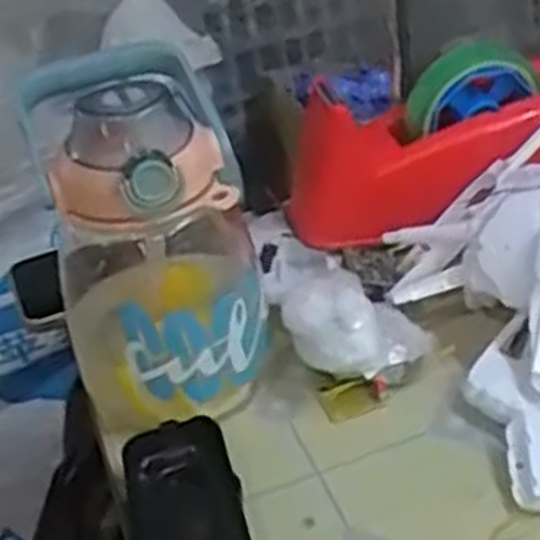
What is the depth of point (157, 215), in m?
0.476
